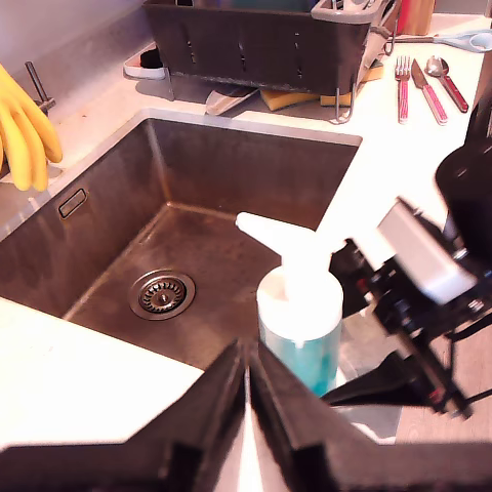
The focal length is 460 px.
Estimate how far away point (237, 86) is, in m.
0.77
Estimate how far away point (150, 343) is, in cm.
71.5
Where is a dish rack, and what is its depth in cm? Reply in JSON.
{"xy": [320, 50], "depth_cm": 63.6}
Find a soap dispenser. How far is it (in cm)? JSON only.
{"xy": [299, 294], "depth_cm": 31.5}
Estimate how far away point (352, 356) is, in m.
0.41
